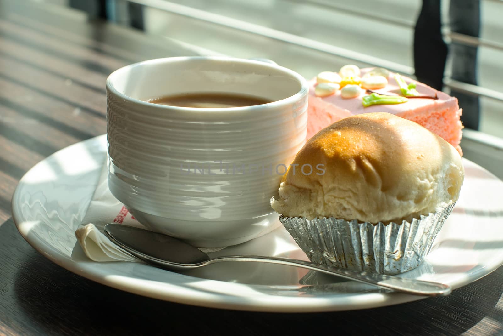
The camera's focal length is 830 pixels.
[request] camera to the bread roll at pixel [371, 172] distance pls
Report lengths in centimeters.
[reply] Approximately 30.7 centimeters
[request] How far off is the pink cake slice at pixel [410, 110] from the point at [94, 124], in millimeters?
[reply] Approximately 201 millimeters
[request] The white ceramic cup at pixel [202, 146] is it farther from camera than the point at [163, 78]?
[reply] Nope
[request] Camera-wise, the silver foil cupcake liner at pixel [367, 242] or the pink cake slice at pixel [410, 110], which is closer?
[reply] The silver foil cupcake liner
